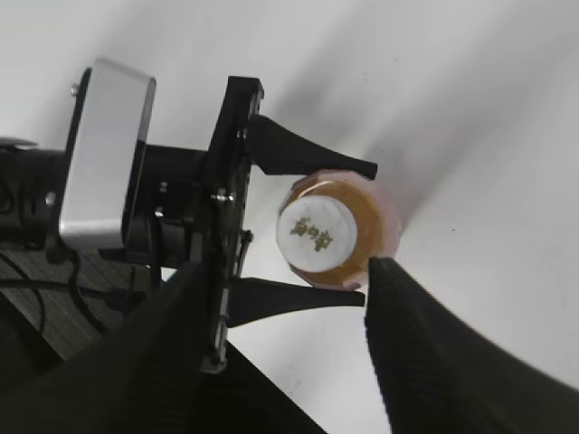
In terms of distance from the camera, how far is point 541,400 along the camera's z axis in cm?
6.2

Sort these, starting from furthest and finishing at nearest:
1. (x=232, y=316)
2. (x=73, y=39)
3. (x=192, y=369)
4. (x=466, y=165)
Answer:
1. (x=73, y=39)
2. (x=466, y=165)
3. (x=232, y=316)
4. (x=192, y=369)

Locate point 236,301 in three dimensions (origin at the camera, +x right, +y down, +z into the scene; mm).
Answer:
(-27, 50, 219)

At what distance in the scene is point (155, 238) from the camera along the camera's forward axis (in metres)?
0.22

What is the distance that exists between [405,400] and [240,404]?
36.1 centimetres

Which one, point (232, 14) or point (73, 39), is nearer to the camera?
point (232, 14)

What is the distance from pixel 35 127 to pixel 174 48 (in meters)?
0.18

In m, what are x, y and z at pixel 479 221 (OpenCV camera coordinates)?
(0.151, 0.018, 0.360)

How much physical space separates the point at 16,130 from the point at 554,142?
20.60 inches

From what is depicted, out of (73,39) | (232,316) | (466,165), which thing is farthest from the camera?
(73,39)

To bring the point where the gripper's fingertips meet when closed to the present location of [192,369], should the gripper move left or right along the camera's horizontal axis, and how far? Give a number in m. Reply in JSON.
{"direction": "left", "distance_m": 0.023}

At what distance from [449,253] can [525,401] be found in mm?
319

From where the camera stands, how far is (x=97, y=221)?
6.49 inches

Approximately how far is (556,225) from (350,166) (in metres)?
0.21

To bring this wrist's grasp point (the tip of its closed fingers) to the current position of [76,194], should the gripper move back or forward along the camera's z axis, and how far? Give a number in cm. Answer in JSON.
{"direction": "forward", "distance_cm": 4.4}

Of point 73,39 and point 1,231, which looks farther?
point 73,39

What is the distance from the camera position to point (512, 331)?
1.152ft

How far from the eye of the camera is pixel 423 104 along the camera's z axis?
1.228 ft

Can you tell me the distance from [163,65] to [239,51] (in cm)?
8.0

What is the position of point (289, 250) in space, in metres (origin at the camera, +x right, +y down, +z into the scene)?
(-0.001, 0.020, 0.171)

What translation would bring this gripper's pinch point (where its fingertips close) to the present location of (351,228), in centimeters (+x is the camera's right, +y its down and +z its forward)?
(2.4, -1.5, 4.8)

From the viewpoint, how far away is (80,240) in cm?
16.7

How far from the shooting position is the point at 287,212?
0.17m

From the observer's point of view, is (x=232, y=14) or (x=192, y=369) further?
(x=232, y=14)

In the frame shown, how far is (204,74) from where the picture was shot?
0.43 meters

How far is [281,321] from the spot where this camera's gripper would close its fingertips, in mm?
293

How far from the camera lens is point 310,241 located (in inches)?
6.63
